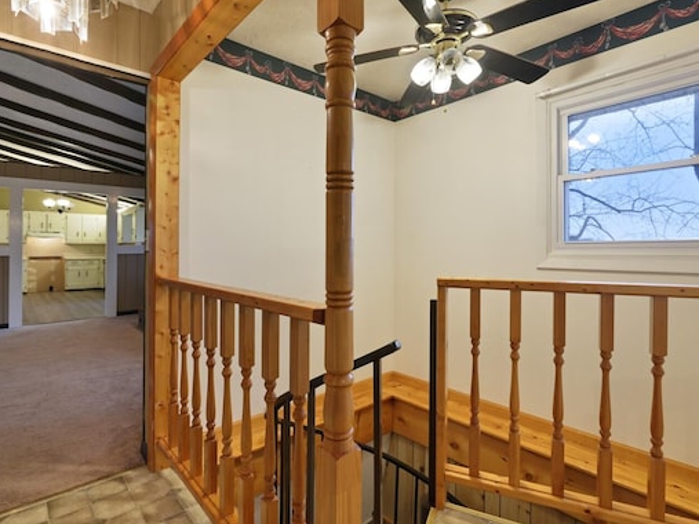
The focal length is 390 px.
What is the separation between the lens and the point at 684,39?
84.6 inches

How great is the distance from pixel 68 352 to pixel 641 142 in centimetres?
549

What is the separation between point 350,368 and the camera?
1.04 meters

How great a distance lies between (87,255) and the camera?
1020cm

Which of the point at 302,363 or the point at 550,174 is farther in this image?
the point at 550,174

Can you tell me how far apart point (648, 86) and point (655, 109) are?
0.15 meters

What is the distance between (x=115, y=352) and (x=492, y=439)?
13.0 feet

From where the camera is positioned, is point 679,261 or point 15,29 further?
point 679,261

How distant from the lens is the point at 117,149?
17.1 feet

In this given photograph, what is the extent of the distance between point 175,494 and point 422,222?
2.57 m

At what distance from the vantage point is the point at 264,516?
4.30 ft

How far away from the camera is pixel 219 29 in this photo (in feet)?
5.24

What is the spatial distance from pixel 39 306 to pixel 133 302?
6.90ft

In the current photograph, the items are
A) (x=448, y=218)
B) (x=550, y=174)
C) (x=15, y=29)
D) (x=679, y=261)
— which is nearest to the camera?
(x=15, y=29)

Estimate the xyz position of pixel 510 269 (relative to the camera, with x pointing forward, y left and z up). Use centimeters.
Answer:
(285, -117, -6)

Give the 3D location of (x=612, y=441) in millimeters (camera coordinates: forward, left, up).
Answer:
(2386, -1600, -1094)

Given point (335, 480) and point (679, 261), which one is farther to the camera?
point (679, 261)

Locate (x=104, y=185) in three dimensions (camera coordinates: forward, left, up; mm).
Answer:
(6483, 4072, 1268)

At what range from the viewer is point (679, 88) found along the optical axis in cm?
223

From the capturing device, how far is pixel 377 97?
345 centimetres

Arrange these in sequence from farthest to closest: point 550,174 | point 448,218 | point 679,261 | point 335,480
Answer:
point 448,218 → point 550,174 → point 679,261 → point 335,480

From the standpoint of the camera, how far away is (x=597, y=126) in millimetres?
2563

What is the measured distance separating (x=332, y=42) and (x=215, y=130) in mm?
1742
